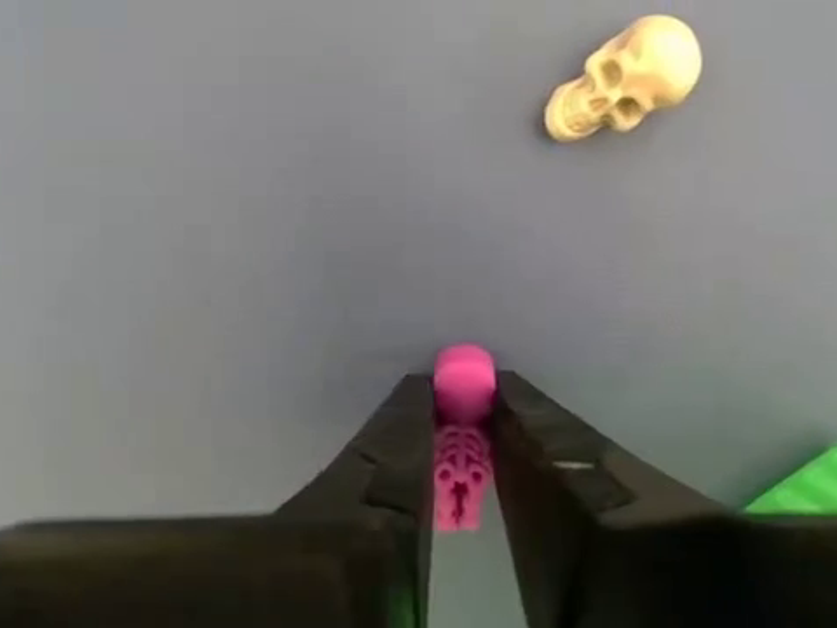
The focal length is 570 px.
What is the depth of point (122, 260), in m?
0.10
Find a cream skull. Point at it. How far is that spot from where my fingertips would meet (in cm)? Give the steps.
Where the fingertips would meet: pixel (458, 411), depth ≈ 10.9 cm
Cream skull: pixel (640, 77), depth ≈ 8.7 cm
Ahead = object depth - fingertip depth = 8.7 - 10.9 = -2.2 cm
Right of the fingertips ≈ 2.6 cm
Down from the fingertips ≈ -5.5 cm
Total distance = sqrt(ahead^2 + right^2 + down^2) = sqrt((-2.2)^2 + 2.6^2 + (-5.5)^2) = 6.5 cm
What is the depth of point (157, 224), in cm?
9.6
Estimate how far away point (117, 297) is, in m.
0.10
